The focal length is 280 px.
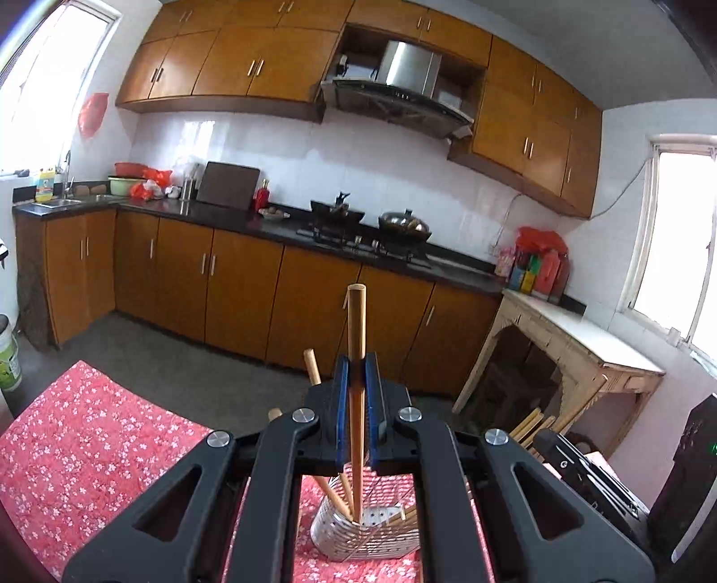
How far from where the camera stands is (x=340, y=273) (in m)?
1.31

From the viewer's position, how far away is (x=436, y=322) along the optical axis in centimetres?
140.8

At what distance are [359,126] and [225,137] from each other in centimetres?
94.3

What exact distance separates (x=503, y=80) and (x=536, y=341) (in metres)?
1.54

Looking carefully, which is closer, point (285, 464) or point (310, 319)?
point (285, 464)

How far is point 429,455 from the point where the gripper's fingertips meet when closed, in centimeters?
7.4

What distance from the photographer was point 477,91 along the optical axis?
4.168 ft

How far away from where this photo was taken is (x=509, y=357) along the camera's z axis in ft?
4.84

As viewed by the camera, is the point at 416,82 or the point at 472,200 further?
the point at 472,200

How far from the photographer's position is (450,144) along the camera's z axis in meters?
1.64

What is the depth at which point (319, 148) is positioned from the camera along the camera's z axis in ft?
5.36

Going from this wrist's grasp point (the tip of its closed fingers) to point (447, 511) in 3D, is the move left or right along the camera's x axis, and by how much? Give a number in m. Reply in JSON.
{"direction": "right", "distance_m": 0.019}

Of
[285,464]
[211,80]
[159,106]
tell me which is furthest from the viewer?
[159,106]

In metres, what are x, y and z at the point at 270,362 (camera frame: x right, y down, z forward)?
(-0.496, 0.406, 1.491)

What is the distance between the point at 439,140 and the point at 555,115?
2.930 feet

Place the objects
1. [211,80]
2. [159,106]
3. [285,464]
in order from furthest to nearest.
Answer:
[159,106]
[211,80]
[285,464]

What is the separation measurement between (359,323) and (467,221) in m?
1.93

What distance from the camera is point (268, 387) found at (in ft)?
4.34

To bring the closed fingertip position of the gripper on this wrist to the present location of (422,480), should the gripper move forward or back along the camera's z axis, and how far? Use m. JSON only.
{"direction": "back", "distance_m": 0.079}

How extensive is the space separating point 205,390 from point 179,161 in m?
1.55

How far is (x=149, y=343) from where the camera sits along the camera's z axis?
4.119ft

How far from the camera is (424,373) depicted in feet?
4.97

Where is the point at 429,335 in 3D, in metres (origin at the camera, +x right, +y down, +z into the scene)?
(0.385, 0.234, 1.431)

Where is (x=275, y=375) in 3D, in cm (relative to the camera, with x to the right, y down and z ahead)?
(-45.5, 46.5, 144.2)

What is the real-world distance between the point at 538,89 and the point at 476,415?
211.0cm

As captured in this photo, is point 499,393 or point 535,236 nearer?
point 499,393

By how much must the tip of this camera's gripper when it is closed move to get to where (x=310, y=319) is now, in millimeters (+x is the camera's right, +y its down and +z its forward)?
(-238, 104, 1243)
